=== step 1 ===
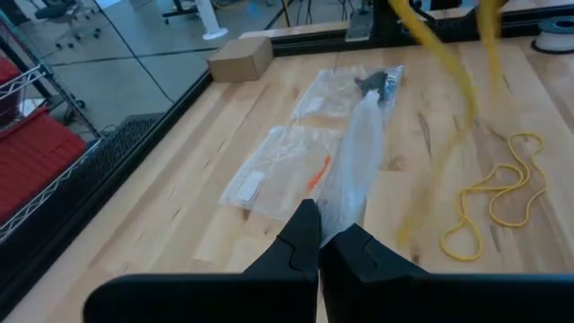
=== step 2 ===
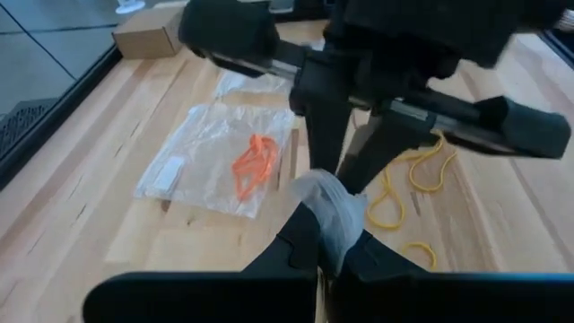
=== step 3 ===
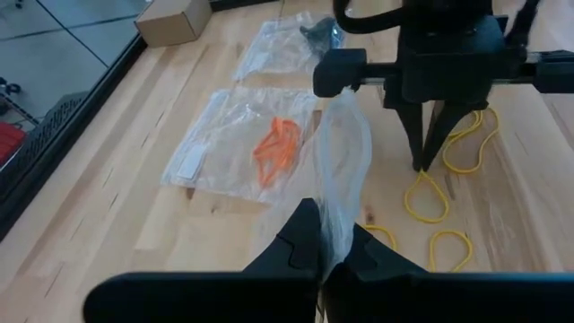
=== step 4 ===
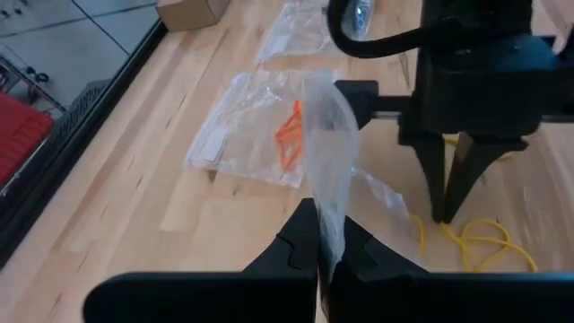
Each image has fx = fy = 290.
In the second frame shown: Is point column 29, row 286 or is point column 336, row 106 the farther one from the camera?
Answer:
point column 29, row 286
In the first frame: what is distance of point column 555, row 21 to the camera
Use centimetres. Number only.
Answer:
45.9
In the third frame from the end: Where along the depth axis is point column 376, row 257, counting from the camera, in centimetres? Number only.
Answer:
6.4
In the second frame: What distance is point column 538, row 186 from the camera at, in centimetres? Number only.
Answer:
27.4
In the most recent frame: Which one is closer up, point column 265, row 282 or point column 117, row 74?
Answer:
point column 265, row 282
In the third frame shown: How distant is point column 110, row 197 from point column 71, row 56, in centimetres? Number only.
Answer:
298.8
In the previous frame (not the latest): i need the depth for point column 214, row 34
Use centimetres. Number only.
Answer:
52.9
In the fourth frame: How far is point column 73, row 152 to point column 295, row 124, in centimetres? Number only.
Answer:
31.4
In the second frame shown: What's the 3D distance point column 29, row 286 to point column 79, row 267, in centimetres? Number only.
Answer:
4.5
